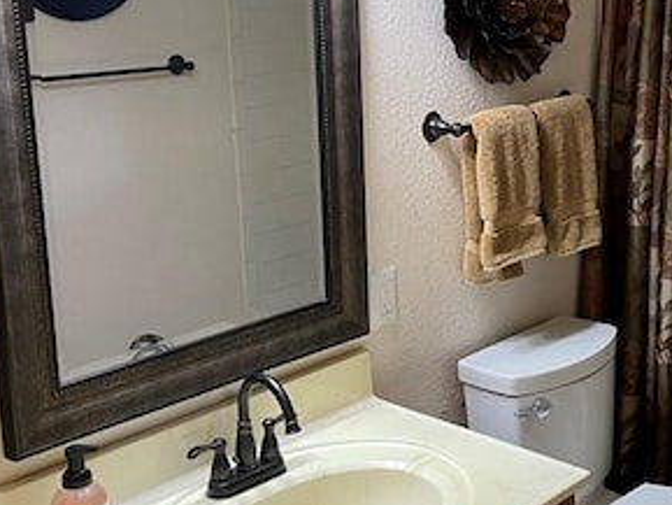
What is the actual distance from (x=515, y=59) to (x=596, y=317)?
2.36ft

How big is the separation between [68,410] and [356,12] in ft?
2.75

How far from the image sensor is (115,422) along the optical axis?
1.85m

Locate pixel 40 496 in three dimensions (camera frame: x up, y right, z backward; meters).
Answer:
(-0.36, -0.43, -1.78)

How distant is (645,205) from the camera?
263cm

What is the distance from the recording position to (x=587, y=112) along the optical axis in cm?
246

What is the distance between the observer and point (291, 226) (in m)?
2.07

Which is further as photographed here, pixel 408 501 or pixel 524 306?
pixel 524 306

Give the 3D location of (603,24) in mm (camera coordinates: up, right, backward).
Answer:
(532, 621, -2610)

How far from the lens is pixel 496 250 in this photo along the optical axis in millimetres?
2312

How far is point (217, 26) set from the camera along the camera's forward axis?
1.90 metres

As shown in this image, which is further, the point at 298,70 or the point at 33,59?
the point at 298,70

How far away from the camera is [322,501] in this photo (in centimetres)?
196

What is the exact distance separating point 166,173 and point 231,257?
0.65 feet

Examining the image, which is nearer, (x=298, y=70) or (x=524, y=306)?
(x=298, y=70)

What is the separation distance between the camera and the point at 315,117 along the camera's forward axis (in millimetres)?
2050

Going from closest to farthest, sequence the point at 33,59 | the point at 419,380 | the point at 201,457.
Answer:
the point at 33,59 < the point at 201,457 < the point at 419,380

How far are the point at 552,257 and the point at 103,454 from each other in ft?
3.72

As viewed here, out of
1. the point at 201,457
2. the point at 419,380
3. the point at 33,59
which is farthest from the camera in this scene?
the point at 419,380

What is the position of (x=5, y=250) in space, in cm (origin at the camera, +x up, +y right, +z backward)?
(0, -46, -169)

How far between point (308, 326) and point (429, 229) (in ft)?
1.17

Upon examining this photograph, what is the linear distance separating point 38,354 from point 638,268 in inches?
58.2

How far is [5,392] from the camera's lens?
1.73 metres
